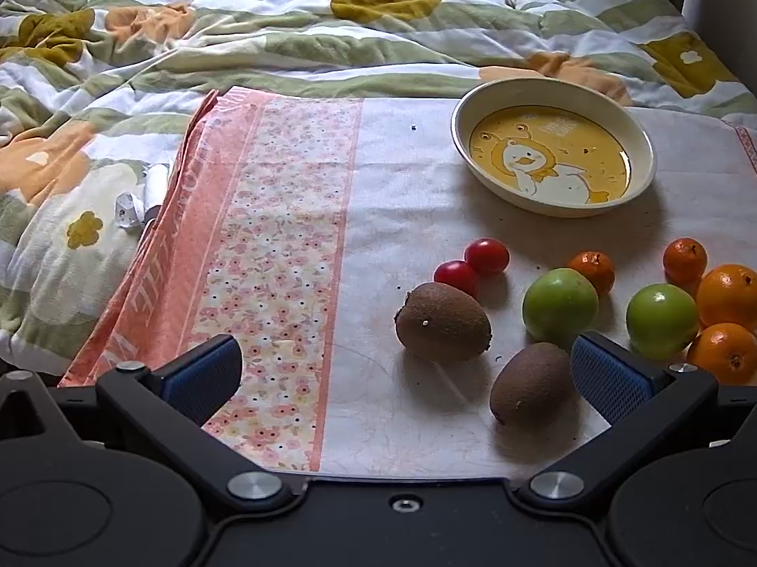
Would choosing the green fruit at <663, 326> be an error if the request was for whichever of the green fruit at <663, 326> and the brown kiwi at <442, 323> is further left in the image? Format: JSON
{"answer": "yes"}
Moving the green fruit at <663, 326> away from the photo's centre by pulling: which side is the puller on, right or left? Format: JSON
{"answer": "right"}
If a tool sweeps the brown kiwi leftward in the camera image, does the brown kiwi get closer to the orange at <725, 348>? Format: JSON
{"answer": "no"}
